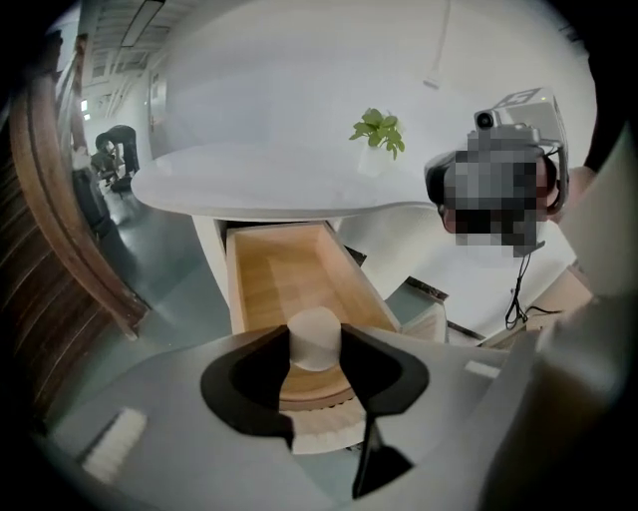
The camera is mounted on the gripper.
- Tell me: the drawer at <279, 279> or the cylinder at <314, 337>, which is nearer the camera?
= cylinder
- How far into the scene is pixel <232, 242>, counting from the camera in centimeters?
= 24.9
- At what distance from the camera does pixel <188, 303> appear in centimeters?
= 80.0
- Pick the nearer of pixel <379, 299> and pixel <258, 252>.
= pixel <379, 299>
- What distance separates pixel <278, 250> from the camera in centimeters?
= 34.7
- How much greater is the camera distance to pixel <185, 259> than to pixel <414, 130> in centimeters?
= 37.9
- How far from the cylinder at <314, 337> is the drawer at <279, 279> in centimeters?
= 23.3
